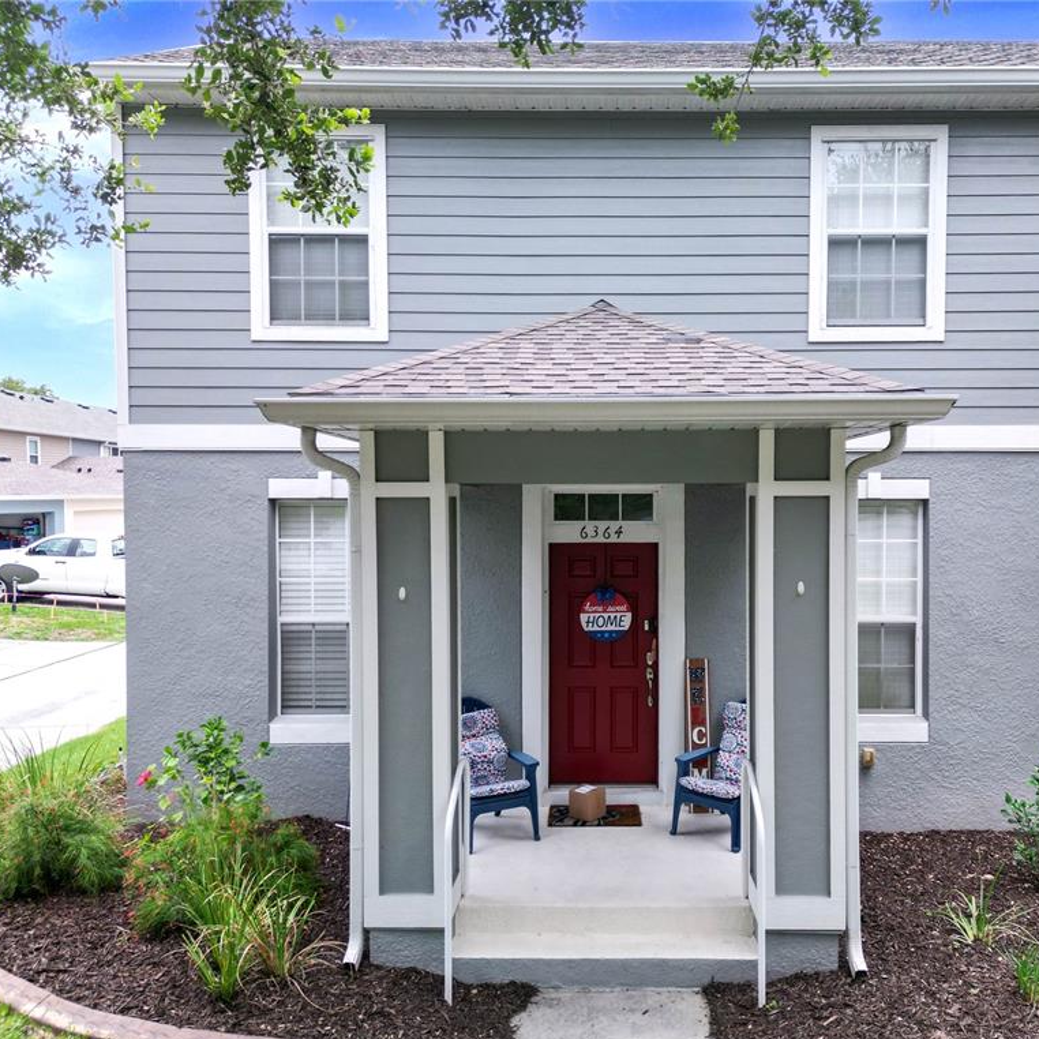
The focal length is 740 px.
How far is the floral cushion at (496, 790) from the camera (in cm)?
507.0
